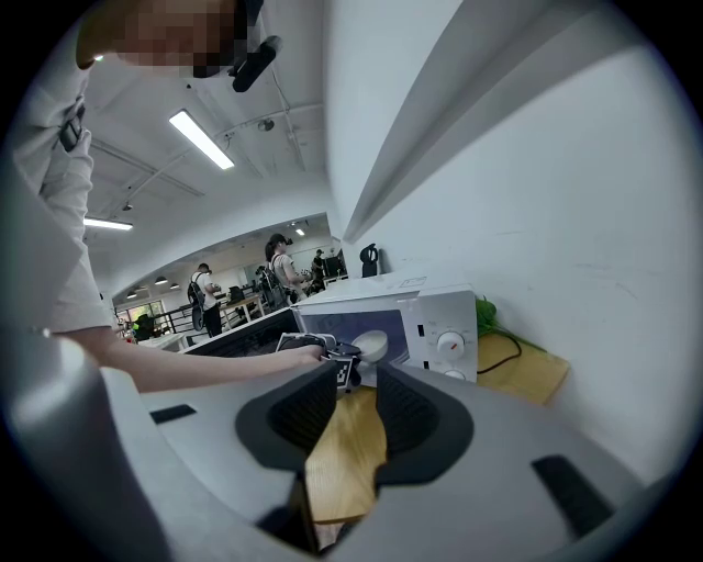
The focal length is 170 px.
Estimate the camera's range to the surface at x=247, y=152. Report lengths in feet. Tell me briefly. -> 7.0ft from the camera.
From this vantage point, how far off is the surface at x=371, y=302? Report lengths in feet. Tell me briefly. -> Looks like 1.0ft.
What's the distance to the surface at x=369, y=190 from the camera position? Report lengths in feet. Tell me briefly. -> Approximately 3.4ft.
How distant is the surface at x=276, y=206 from the surface at x=490, y=268? Report lengths in feet. Answer in a sentence. -> It comes to 12.1ft.
Work out how far the surface at x=268, y=202 is from the surface at x=247, y=152. Report lengths in feet. Tell me briefly. -> Just about 3.6ft.
